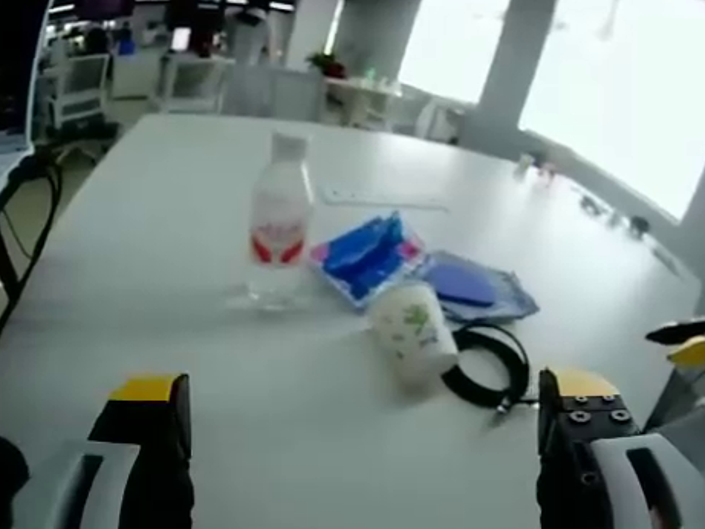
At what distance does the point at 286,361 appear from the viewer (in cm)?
28.1

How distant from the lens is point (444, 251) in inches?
20.38

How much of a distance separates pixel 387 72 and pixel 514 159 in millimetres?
2674

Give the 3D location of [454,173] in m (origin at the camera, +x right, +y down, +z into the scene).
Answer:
(0.315, -0.275, 0.932)

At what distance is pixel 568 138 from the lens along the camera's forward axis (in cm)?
213.0

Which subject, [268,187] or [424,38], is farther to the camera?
[424,38]

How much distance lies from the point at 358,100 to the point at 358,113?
0.208 metres

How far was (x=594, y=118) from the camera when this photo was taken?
1884mm

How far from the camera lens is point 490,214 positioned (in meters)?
0.714

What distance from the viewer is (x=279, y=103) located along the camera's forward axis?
1.249 meters

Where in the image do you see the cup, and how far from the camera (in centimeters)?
[412, 326], 27.9 centimeters

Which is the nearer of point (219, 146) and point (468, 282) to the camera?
point (468, 282)

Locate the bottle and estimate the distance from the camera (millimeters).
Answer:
(279, 223), 263 millimeters

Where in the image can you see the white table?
(292, 474)

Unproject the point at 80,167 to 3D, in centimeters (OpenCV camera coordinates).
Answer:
(-218.6, -71.6, 182.3)

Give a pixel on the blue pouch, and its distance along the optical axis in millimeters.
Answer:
[369,256], 385 millimeters

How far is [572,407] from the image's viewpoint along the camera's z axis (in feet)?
0.228

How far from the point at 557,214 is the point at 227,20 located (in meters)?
2.641

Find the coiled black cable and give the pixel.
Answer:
(491, 364)

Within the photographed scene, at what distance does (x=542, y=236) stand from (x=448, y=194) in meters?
0.259

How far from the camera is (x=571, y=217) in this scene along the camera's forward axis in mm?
935

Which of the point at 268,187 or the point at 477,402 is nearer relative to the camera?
the point at 268,187
